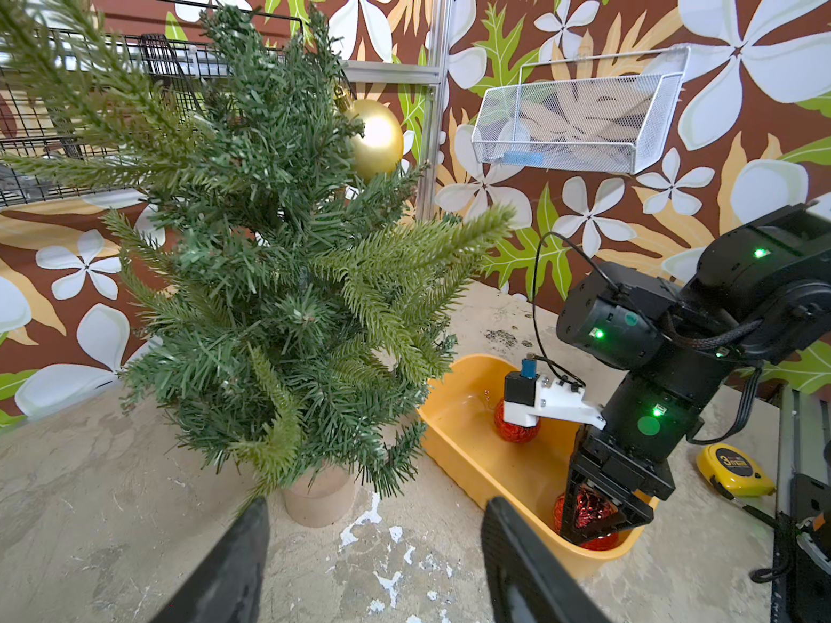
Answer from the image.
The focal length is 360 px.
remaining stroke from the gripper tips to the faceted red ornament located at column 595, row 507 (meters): 0.146
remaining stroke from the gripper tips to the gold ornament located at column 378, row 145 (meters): 0.207
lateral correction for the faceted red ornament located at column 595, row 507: right
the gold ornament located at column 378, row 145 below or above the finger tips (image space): above
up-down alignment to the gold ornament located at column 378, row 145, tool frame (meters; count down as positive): -0.075
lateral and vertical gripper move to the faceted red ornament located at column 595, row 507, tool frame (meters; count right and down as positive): (0.190, 0.193)
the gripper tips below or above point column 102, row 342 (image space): below
